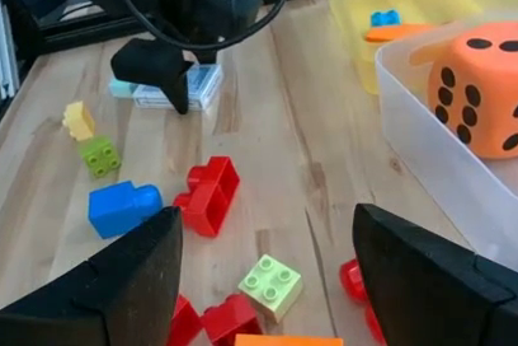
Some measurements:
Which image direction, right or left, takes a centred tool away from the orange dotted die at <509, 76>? left
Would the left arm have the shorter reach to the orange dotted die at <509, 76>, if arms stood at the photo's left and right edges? no
